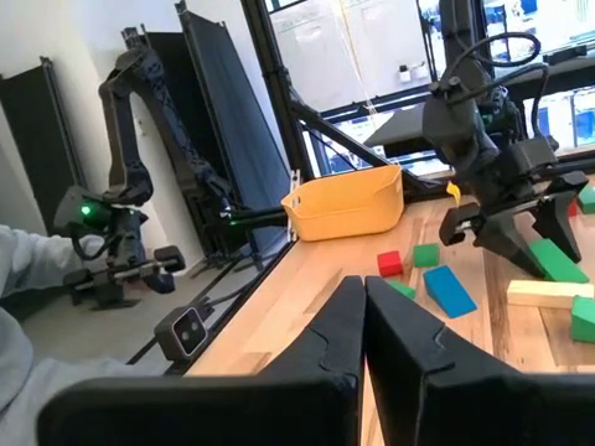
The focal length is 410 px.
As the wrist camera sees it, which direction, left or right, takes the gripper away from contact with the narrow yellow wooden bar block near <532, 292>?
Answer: left
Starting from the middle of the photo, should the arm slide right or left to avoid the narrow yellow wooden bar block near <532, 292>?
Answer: left
